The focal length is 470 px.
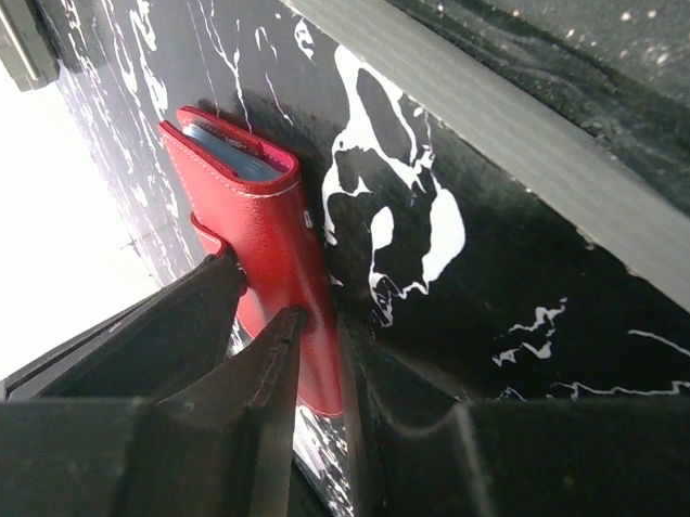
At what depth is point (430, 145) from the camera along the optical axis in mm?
80

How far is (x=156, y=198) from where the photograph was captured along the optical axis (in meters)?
0.344

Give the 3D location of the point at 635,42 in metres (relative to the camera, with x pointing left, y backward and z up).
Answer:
(-0.038, -0.063, 0.028)

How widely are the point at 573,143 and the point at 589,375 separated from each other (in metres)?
0.037

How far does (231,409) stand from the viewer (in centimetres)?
7.1

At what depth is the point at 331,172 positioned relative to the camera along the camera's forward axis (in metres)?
0.111

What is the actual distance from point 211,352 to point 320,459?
0.664 feet

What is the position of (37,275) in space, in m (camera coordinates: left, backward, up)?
(0.535, -0.785, -0.030)

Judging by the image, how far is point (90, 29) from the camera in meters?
0.243

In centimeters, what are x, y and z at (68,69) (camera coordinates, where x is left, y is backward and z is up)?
(23.4, -38.5, 16.0)

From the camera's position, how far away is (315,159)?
11.5 centimetres

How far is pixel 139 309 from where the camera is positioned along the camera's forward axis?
5.94 inches

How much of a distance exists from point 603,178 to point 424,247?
0.117 ft

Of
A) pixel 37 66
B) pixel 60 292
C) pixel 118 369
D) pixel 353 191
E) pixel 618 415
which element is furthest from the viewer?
pixel 60 292

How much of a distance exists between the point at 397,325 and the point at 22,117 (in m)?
0.674

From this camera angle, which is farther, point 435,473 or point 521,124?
point 521,124

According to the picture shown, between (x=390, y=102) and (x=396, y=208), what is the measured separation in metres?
0.023

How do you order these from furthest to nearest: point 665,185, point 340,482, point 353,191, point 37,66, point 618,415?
point 37,66 → point 340,482 → point 353,191 → point 665,185 → point 618,415

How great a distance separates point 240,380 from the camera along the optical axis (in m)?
0.086

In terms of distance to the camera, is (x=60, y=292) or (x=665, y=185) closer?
(x=665, y=185)

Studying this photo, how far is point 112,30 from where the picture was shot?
20.9cm

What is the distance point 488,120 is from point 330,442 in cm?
24.1
